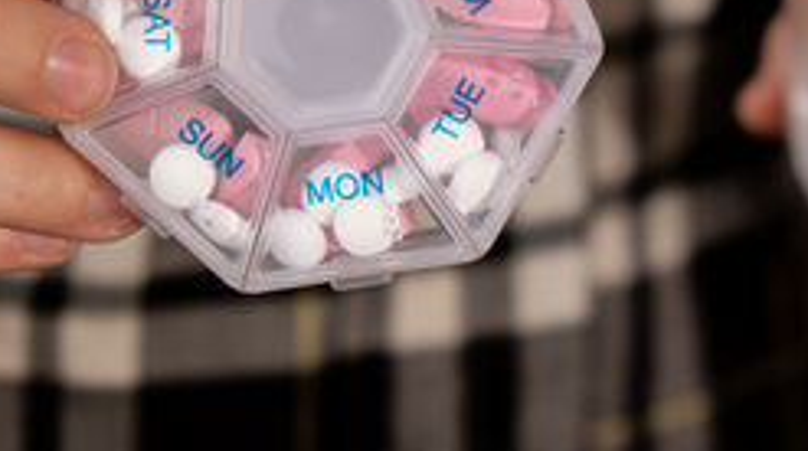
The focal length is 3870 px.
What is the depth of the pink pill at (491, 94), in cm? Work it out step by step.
Edges: (420, 84), (556, 96)
Real span ≈ 2.4 cm
Span in pixels = √((556 - 420)² + (96 - 84)²) = 137 px
Distance from the camera = focal length × real span / span in pixels = 3870 × 2.4 / 137 = 67.8 cm
